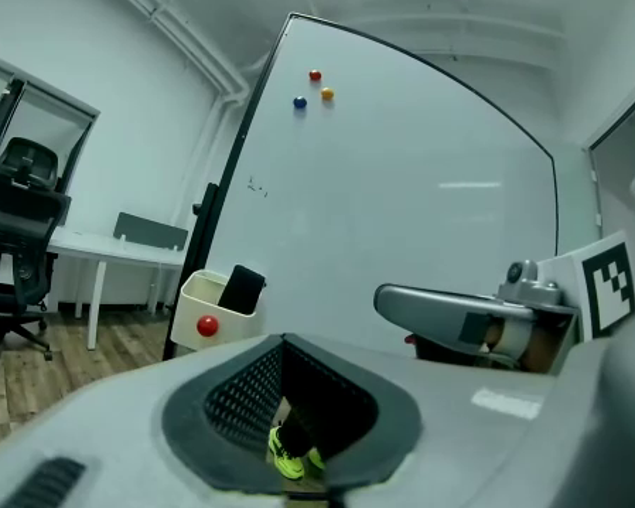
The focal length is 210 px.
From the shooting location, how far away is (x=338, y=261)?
0.43m

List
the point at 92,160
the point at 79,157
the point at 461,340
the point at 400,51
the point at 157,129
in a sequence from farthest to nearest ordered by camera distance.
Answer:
the point at 157,129, the point at 92,160, the point at 79,157, the point at 400,51, the point at 461,340

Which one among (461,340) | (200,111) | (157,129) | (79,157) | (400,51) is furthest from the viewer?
(200,111)

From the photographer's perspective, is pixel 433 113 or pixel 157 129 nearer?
pixel 433 113

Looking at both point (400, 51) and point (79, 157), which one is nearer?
point (400, 51)

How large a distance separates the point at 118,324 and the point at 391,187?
7.640 ft

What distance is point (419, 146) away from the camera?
46.7cm

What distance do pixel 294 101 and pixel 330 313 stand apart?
456 mm

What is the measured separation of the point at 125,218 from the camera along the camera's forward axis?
1.45 m

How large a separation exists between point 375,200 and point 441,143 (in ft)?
0.85

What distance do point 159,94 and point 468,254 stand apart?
2651mm

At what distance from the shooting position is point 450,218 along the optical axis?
483mm

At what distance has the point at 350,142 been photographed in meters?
0.43

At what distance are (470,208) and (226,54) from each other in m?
2.75

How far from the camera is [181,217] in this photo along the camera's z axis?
6.770 ft

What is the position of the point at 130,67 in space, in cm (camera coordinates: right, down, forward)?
(-162.2, -171.0, 104.1)

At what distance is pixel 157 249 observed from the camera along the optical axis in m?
1.72

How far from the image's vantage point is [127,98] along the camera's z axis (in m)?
1.16

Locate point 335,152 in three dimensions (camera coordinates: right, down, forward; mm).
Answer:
(44, -213, 425)

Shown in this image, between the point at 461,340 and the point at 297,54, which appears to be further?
the point at 297,54

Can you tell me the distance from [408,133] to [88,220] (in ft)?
7.51

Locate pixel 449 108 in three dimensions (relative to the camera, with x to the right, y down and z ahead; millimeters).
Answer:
(387, -390, 494)

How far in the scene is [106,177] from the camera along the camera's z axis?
1244 millimetres
